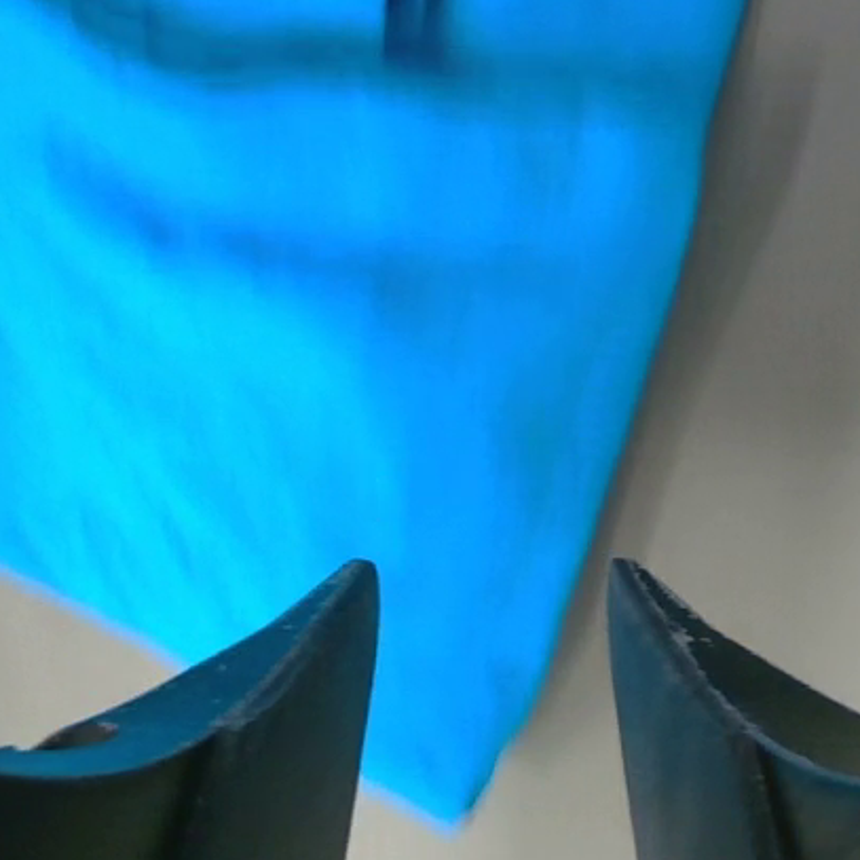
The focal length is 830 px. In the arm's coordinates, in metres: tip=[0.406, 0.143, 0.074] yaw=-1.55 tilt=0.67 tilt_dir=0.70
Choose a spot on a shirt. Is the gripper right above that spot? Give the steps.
Shirt: pixel (322, 349)
Where the gripper would land: (579, 488)
Error right in the picture ≈ -0.060 m
Error up in the picture ≈ 0.027 m
Picture right, in the arm's axes = (cos(yaw), sin(yaw)) = (cos(-1.55), sin(-1.55)) = (0.021, -1.000)
Picture up, in the arm's axes = (-sin(yaw), cos(yaw)) = (1.000, 0.021)
Move = error right × picture right + error up × picture up = -0.060 × (0.021, -1.000) + 0.027 × (1.000, 0.021) = (0.026, 0.061) m
Target = tip + move = (0.406, 0.143) + (0.026, 0.061) = (0.432, 0.204) m
Distance to move = √(0.026² + 0.061²) = 0.066 m
Lined up (within 0.02 m)? 0.066 ≥ 0.02, so no
